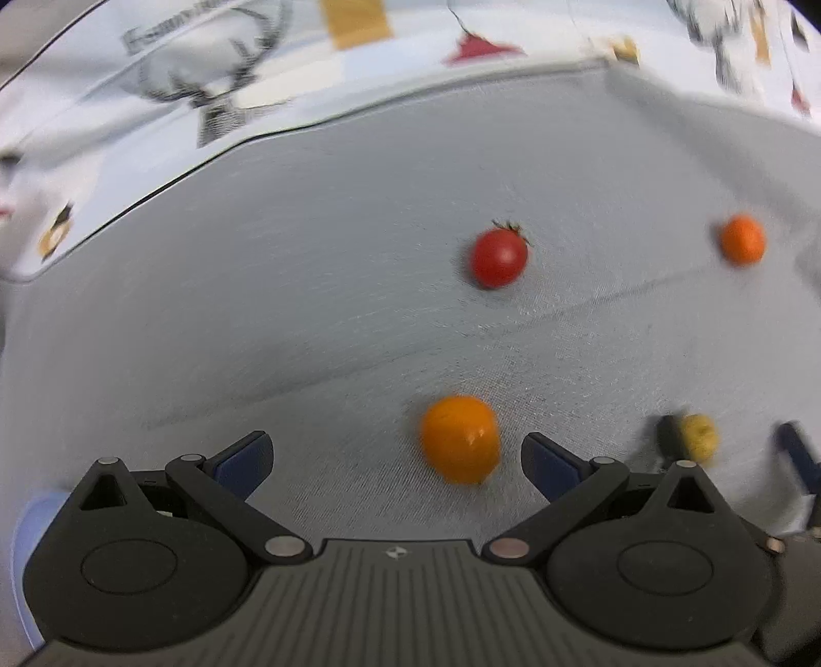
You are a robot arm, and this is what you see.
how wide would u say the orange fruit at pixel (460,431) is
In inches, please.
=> 1.3 inches
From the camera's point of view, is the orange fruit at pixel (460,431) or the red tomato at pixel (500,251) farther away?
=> The red tomato
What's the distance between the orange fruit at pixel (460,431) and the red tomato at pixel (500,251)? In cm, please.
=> 9.2 centimeters
